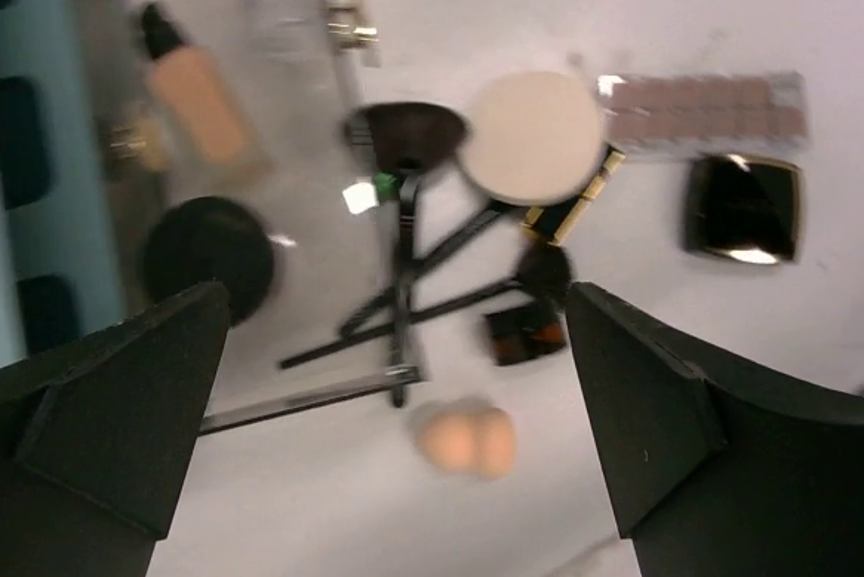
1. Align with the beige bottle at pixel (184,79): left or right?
left
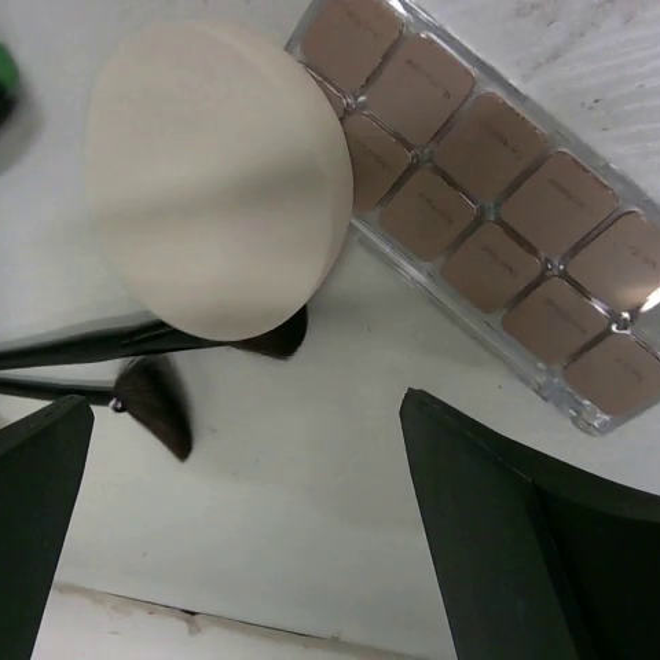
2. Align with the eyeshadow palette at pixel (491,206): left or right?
right
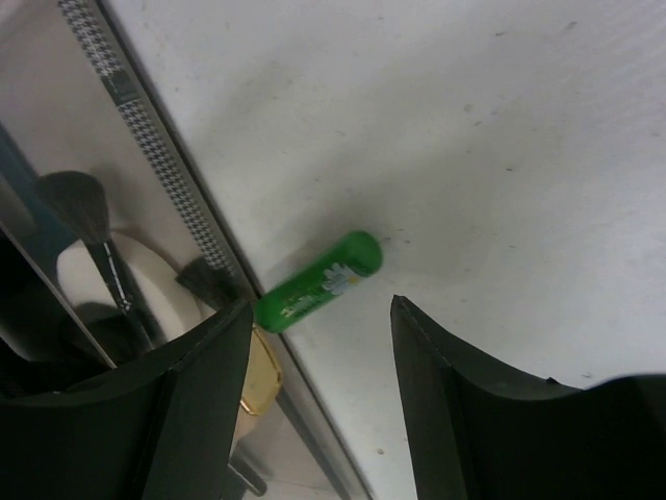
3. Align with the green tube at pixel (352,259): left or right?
right
